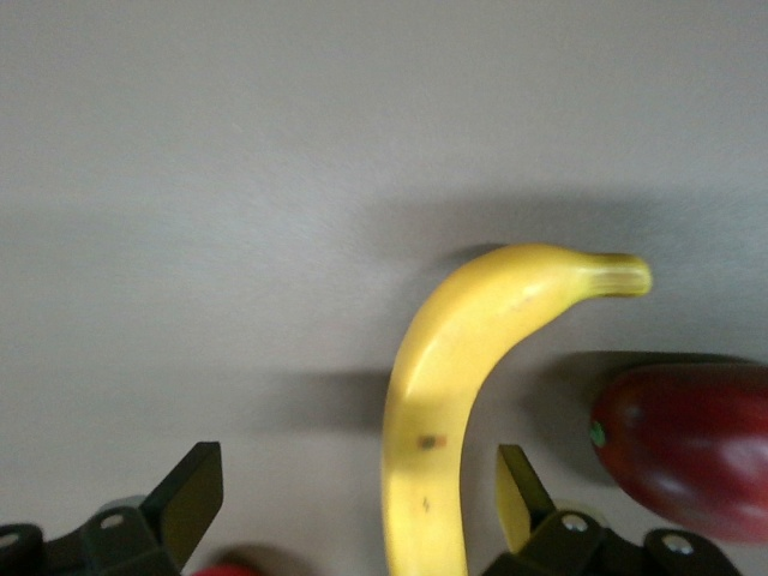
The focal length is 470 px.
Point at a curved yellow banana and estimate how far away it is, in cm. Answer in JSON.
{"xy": [513, 288], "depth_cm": 18.0}
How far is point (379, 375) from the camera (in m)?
0.223
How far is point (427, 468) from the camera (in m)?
0.186
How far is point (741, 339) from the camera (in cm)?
19.9
